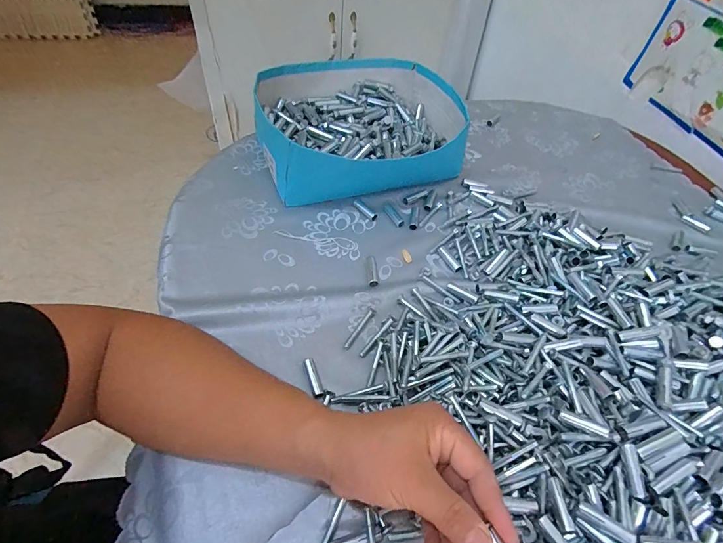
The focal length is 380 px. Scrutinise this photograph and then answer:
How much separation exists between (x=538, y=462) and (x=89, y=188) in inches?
71.71

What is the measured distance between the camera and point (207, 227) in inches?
19.13

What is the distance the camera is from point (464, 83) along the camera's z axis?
1295 mm

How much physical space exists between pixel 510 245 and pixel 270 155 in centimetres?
33.8

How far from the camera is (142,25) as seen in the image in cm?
226.1

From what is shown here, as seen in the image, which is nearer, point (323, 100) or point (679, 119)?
point (323, 100)

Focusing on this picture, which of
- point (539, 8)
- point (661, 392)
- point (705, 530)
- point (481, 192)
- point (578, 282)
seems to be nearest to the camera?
point (705, 530)

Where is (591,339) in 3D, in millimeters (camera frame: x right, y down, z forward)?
(246, 72, 393)

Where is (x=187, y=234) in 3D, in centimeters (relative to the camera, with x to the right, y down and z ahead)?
(-21.7, -4.7, 47.6)

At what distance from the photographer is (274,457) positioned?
0.273m

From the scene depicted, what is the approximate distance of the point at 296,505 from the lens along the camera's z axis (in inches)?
11.80

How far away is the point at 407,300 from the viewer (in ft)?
1.434

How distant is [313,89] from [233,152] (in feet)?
0.542

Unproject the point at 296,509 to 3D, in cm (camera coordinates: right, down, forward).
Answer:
(-5.2, 19.1, 29.8)

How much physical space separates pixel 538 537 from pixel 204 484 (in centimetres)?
27.3

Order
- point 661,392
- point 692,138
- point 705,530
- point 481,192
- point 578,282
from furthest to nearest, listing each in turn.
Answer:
1. point 692,138
2. point 481,192
3. point 578,282
4. point 661,392
5. point 705,530

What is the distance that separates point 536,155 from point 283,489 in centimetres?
63.8

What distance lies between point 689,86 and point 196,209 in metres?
0.849

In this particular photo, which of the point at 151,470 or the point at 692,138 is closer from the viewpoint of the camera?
the point at 151,470

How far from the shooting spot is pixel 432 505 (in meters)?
0.227

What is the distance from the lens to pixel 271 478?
0.312m

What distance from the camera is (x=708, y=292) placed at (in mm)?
442

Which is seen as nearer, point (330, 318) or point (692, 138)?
point (330, 318)
